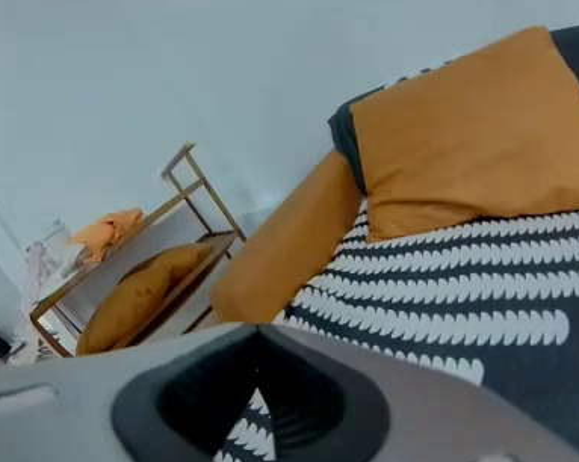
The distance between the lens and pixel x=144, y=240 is 32 in.
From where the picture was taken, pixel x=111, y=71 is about 28 in away.
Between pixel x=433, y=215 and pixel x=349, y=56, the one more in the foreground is pixel x=433, y=215.
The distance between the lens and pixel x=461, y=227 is 16 in.
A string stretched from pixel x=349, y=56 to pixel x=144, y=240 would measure 39 in.
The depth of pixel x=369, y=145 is 21 in.
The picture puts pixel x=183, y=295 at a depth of 25 in.
